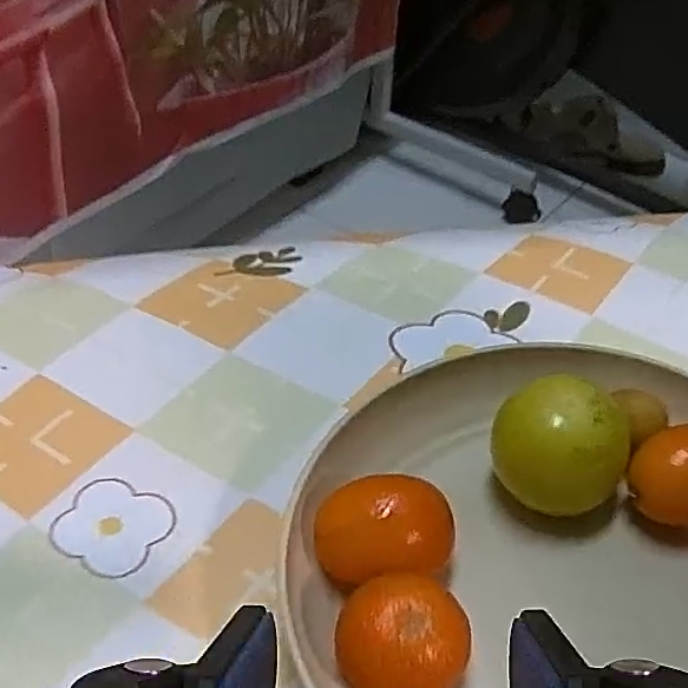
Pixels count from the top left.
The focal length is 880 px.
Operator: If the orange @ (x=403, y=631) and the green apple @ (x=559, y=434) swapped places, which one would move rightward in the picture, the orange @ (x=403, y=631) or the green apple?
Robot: the orange
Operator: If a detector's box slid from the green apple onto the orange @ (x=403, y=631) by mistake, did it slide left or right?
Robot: left
